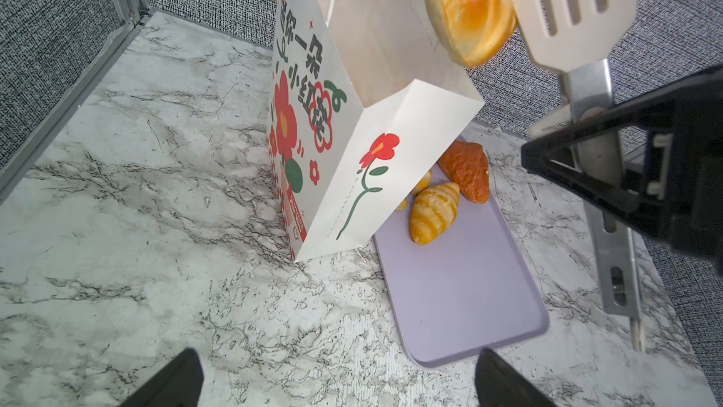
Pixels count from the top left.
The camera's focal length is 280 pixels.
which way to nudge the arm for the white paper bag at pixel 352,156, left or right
Right.
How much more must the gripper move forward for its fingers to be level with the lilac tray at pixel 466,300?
10.2 inches.
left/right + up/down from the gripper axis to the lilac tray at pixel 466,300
Right by 8.0 inches, down by 8.9 inches.
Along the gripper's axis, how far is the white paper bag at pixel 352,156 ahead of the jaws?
5.8 inches.
